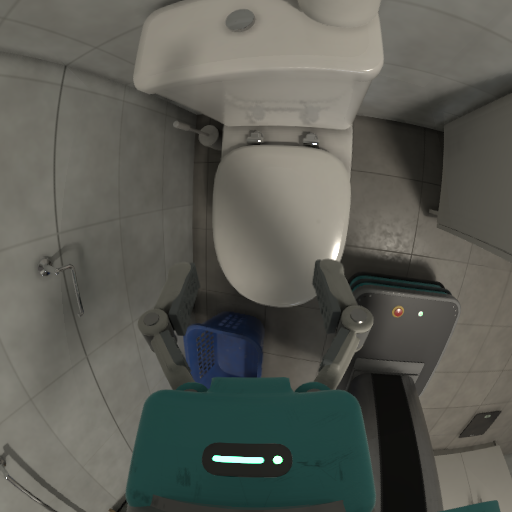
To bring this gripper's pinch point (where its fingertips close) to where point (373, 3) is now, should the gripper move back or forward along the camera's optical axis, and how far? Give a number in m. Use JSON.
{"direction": "forward", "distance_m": 0.036}

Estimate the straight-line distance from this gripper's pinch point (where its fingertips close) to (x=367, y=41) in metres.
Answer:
0.323

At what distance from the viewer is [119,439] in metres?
0.736

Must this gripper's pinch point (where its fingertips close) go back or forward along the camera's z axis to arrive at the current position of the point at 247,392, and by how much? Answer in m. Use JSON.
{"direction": "back", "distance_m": 0.062}

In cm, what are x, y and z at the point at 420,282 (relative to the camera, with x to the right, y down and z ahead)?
(70.2, 11.3, 90.0)

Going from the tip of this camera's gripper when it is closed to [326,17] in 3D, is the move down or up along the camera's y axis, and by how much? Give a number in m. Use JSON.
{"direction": "up", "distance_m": 0.301}

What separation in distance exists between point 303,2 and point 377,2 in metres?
0.091

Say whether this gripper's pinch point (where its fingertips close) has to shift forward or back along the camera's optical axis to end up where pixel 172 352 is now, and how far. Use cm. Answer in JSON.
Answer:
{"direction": "back", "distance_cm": 4.1}

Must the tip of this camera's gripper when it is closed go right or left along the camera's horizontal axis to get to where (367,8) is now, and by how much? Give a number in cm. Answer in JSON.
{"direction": "right", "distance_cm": 12.9}

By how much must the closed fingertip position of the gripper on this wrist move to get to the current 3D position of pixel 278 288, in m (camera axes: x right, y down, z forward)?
(0.064, 0.080, 0.576)

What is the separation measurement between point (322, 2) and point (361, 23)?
0.213 ft

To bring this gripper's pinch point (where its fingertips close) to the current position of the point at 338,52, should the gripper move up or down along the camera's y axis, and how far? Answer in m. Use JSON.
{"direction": "up", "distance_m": 0.261}

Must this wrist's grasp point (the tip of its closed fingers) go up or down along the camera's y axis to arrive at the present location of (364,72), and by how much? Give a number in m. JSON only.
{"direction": "up", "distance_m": 0.235}

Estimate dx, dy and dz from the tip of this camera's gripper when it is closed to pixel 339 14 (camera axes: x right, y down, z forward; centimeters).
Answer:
(9.8, -29.3, 6.1)

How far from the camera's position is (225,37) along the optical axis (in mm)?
249

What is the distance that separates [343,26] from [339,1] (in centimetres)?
5.4

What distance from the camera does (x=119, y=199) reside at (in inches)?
28.46

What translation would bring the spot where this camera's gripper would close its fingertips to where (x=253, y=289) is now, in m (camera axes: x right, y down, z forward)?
(-0.007, 0.086, 0.600)

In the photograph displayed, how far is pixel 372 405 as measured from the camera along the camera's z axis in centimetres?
70.6

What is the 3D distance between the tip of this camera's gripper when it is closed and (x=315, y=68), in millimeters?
281
